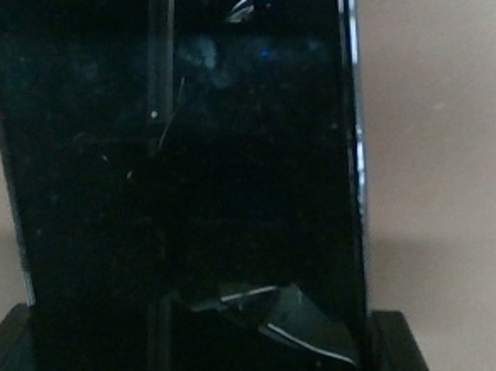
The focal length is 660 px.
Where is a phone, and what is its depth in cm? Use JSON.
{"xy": [176, 90], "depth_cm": 11.7}
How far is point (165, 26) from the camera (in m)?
0.114
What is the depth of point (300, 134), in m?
0.117
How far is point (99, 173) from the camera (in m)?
0.124
